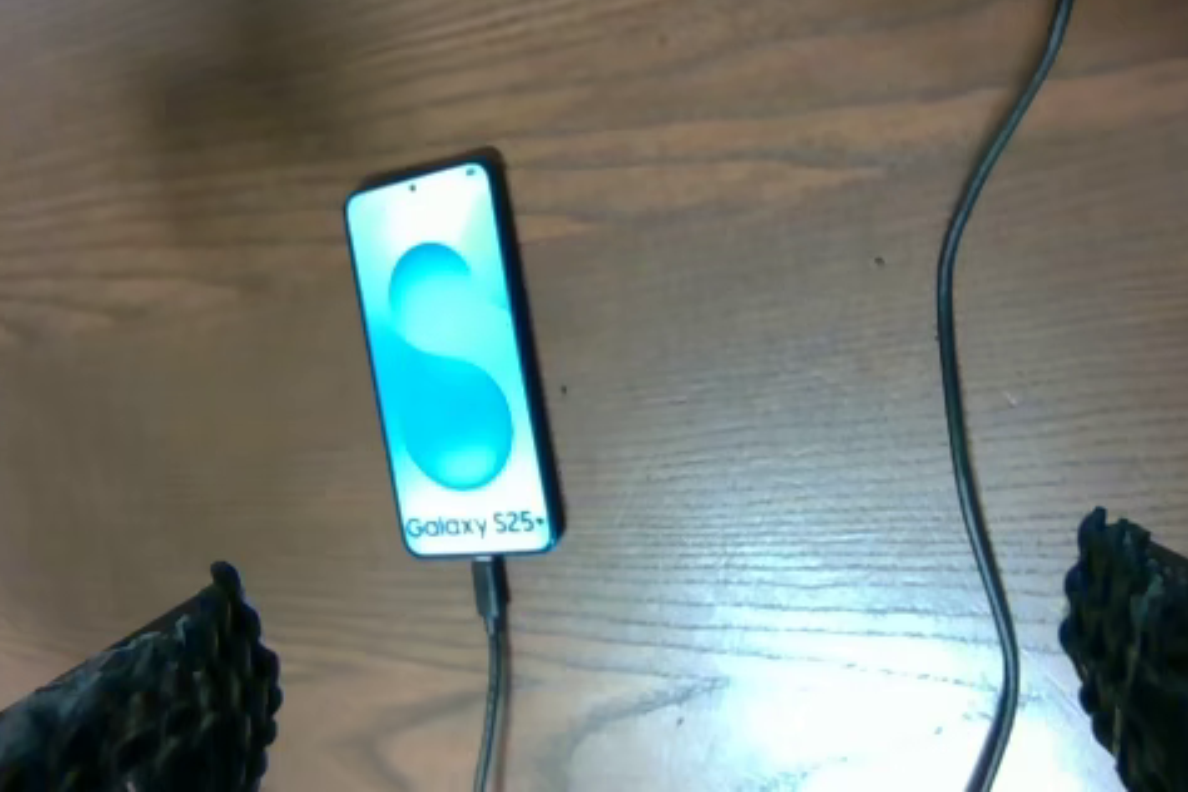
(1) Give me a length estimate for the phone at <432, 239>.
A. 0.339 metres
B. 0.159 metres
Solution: B.
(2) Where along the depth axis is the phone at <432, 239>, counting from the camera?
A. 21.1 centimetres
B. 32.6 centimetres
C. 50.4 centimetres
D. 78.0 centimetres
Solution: B.
